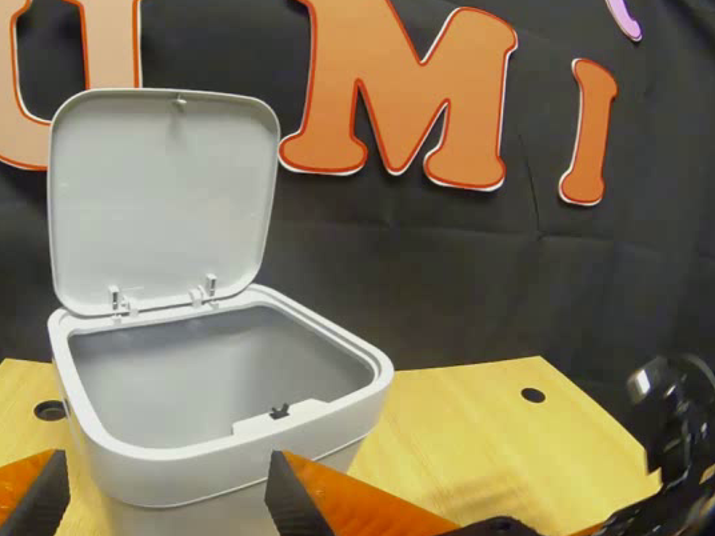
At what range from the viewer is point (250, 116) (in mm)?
346

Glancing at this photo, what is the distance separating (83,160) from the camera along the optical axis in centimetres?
25.8

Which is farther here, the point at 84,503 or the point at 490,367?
the point at 490,367

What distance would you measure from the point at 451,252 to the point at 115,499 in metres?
0.644

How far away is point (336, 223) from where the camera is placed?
621mm

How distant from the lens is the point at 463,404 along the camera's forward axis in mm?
775

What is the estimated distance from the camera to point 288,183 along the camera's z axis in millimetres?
562

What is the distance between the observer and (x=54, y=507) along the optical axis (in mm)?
92

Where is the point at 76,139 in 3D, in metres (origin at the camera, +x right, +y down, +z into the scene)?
(-0.195, -0.111, 0.247)

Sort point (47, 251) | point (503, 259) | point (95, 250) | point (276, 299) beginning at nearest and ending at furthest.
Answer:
point (95, 250) < point (276, 299) < point (47, 251) < point (503, 259)

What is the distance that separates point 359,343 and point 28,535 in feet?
0.936

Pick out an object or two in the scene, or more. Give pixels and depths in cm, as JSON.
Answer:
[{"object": "table", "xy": [484, 439], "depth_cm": 67.5}, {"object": "bin", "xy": [219, 467], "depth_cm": 20.3}]

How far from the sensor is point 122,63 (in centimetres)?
40.3

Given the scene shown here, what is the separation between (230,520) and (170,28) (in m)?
0.582

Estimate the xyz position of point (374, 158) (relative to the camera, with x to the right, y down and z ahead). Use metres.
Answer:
(0.032, -0.170, 0.587)

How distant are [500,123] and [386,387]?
0.540m

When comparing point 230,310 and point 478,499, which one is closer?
point 230,310

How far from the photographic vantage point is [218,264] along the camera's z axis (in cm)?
39.1
